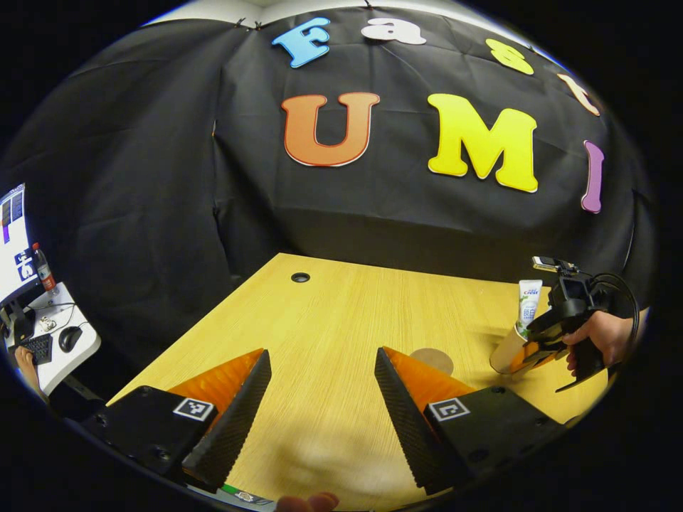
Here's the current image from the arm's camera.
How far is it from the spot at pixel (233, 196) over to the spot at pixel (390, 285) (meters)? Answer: 0.588m
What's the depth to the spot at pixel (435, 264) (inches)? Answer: 24.1in
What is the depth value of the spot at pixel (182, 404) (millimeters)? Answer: 55mm
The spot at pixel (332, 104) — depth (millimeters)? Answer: 538mm
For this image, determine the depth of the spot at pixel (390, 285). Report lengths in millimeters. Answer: 553mm
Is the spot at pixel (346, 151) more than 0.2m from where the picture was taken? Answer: yep
